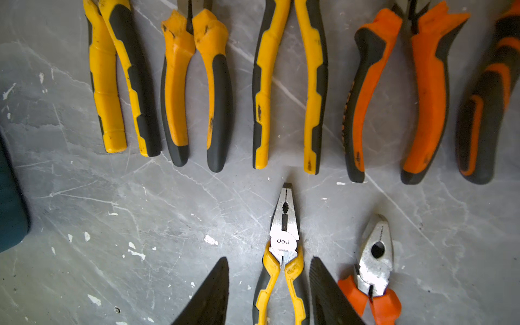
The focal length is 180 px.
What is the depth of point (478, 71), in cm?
11.2
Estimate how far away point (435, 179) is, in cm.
12.8
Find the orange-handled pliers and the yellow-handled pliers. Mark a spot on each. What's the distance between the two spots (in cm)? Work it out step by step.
Orange-handled pliers: at (363, 287), depth ~ 13.8 cm
Yellow-handled pliers: at (112, 34), depth ~ 14.2 cm
Difference in the image plane ~ 26.5 cm
Depth difference = 14.2 - 13.8 = 0.4 cm
Total distance = sqrt(difference in the image plane**2 + depth difference**2) = sqrt(26.5**2 + 0.4**2) = 26.5 cm
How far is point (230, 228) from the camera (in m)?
0.173
